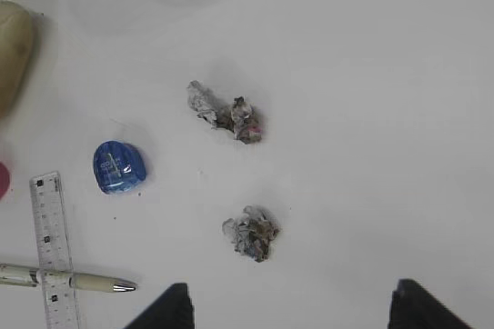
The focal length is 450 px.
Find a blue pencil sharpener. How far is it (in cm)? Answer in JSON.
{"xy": [118, 163], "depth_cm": 36.0}
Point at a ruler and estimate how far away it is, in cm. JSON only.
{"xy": [61, 309], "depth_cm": 37.8}
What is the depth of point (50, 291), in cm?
37.9
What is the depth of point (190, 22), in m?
0.371
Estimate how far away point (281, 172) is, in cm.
35.6
